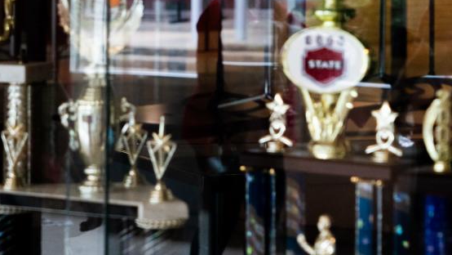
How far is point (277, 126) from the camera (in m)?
2.875
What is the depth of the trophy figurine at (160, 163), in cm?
290.2
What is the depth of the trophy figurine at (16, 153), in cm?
300.2
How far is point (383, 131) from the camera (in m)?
2.803
